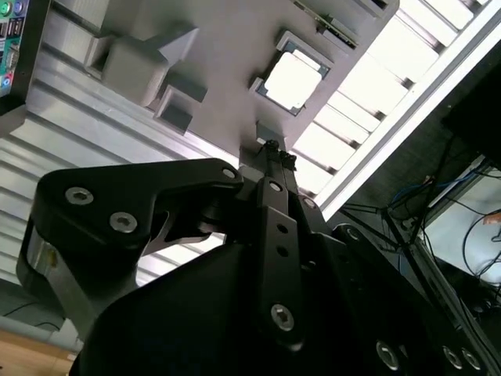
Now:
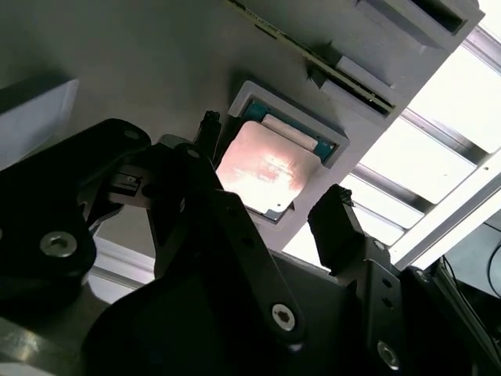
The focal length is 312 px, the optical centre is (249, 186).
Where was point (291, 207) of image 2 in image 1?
[304, 107]
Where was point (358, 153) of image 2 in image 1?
[342, 77]
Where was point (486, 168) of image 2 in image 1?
[413, 91]
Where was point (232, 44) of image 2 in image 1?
[280, 12]
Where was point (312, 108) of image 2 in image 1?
[318, 49]
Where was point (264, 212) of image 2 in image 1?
[290, 109]
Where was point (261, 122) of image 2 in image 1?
[292, 53]
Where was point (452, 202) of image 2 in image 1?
[396, 114]
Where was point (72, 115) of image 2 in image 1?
[190, 47]
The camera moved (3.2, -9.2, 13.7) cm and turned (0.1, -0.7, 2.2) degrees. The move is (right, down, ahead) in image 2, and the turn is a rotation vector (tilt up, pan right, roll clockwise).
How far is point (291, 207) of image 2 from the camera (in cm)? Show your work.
Same point in image 1: (304, 107)
Lens distortion: small
Without the rotation = (304, 107) rotated by (-0.1, 0.7, -2.2) degrees = (305, 105)
Parallax in y = 105 - 207 = -102 px
Pixels from centre = 105 - 186 = -81 px
Depth = (focal length · move down - pixels from centre · move ahead) / parallax = (312 · (-9.2) - (-81) · 13.7) / (-102) = (-2870.4 - (-1109.7)) / (-102) = -1760.7 / (-102) = 17.3 cm
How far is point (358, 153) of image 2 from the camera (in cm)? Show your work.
Same point in image 1: (342, 77)
Lens distortion: small
Without the rotation = (342, 77) rotated by (-0.1, 0.7, -2.2) degrees = (342, 74)
Parallax in y = 74 - 153 = -79 px
Pixels from centre = 74 - 186 = -112 px
Depth = (focal length · move down - pixels from centre · move ahead) / parallax = (312 · (-9.2) - (-112) · 13.7) / (-79) = (-2870.4 - (-1534.4)) / (-79) = -1336 / (-79) = 16.9 cm
